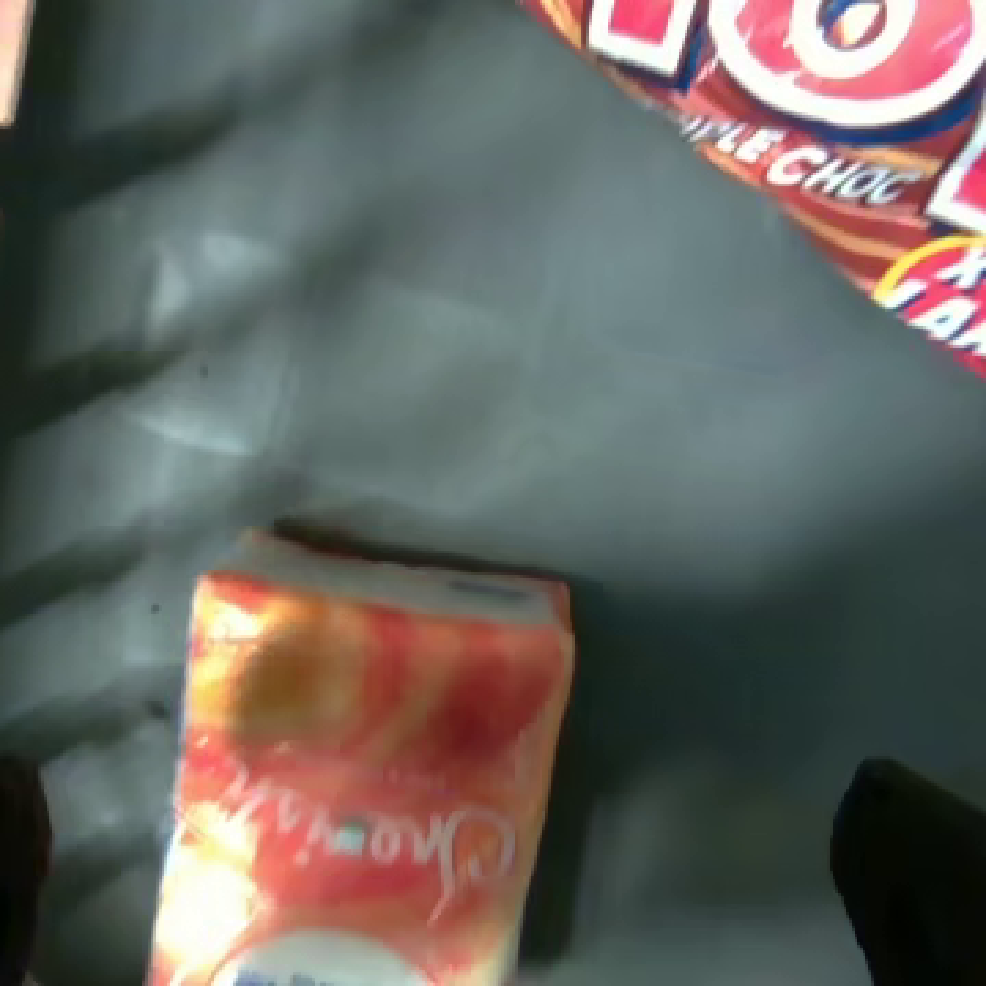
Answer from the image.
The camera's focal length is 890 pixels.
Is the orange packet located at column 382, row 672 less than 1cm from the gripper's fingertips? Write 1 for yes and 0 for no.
0

